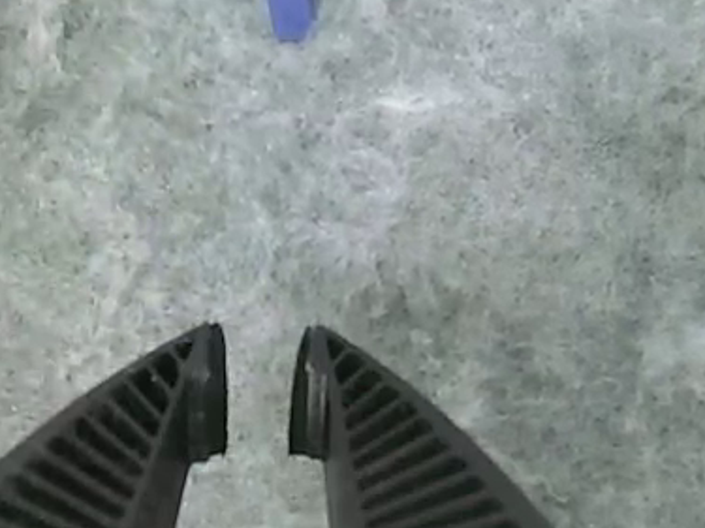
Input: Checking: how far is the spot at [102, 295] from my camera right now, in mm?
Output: 162 millimetres
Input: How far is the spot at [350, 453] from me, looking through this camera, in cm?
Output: 11.0 centimetres
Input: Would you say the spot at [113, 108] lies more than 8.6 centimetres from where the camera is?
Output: Yes
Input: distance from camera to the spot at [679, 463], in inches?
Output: 6.8 inches
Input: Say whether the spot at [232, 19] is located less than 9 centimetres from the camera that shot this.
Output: No
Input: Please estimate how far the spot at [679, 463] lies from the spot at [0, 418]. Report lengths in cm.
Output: 13.0 centimetres
